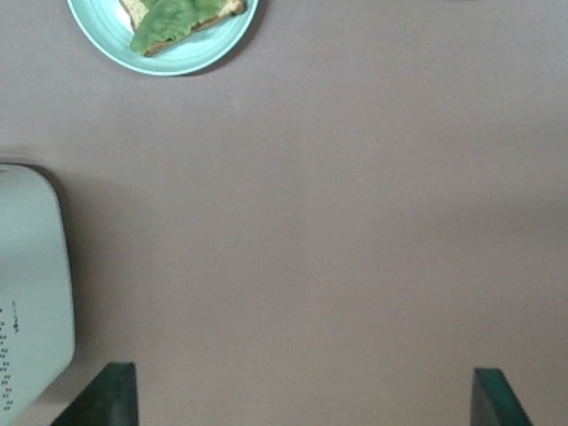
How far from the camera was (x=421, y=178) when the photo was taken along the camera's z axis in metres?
0.597

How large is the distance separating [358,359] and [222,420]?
183mm

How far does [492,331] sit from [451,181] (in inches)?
7.07

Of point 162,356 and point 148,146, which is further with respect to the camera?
point 162,356

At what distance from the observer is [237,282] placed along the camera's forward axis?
2.152ft

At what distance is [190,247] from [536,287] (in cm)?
38.8

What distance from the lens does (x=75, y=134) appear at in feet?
2.098

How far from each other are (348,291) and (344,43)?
10.65 inches

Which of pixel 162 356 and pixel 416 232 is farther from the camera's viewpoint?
pixel 162 356

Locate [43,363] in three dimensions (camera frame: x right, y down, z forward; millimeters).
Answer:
(-246, 154, 617)

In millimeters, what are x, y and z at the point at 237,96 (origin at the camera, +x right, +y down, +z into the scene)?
(-49, -124, 605)

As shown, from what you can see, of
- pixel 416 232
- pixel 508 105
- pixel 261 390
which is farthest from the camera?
pixel 261 390

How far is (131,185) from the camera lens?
2.118ft

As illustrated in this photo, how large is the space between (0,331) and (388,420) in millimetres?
423

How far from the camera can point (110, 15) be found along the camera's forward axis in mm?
589

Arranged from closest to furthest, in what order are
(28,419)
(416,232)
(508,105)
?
1. (508,105)
2. (416,232)
3. (28,419)

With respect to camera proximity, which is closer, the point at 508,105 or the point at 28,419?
the point at 508,105

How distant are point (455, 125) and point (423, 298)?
0.642 ft

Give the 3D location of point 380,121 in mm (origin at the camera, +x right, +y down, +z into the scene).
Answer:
(102, -97, 589)

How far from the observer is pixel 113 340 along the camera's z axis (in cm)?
69.5

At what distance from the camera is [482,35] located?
554 millimetres

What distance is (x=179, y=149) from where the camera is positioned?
0.628 metres

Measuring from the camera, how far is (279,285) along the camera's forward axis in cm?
65.0
